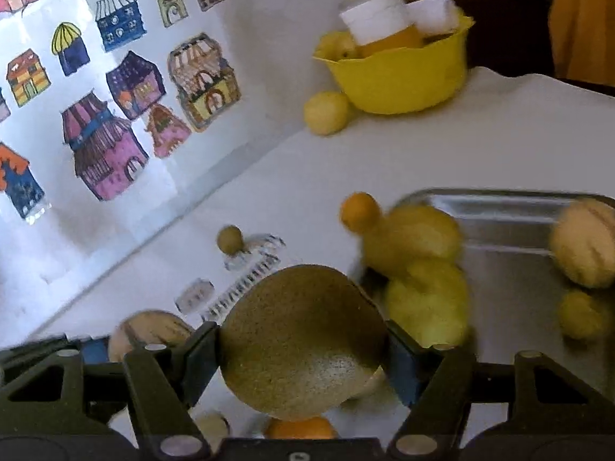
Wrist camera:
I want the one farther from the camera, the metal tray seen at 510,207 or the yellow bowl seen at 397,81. the yellow bowl
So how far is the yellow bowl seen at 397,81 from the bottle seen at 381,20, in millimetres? about 81 mm
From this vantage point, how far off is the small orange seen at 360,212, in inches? about 13 in
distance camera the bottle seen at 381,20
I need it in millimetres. about 423 mm
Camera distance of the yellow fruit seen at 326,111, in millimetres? about 493 mm
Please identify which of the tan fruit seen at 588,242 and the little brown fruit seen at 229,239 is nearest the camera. the tan fruit
